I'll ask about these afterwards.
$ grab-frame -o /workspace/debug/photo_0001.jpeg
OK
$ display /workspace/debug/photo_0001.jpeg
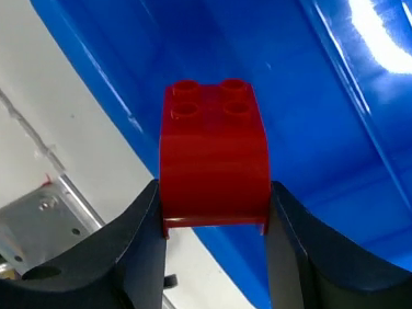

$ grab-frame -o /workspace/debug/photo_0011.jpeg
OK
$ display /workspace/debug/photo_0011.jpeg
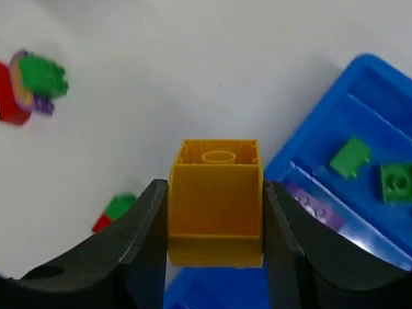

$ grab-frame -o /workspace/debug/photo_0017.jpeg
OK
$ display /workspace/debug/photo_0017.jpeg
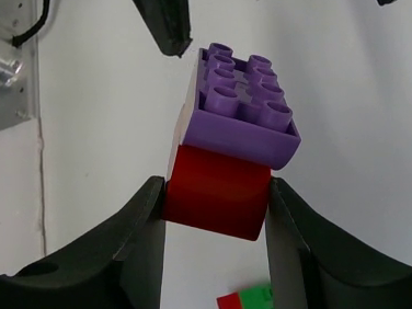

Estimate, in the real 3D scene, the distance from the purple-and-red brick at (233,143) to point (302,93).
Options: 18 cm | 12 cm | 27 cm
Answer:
27 cm
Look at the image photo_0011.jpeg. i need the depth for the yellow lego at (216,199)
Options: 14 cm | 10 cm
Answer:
14 cm
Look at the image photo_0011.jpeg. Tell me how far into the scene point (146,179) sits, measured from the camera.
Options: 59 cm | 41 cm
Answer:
41 cm
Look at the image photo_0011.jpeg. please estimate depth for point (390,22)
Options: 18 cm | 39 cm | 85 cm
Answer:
39 cm
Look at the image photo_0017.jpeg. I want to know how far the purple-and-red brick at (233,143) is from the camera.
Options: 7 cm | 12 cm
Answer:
12 cm
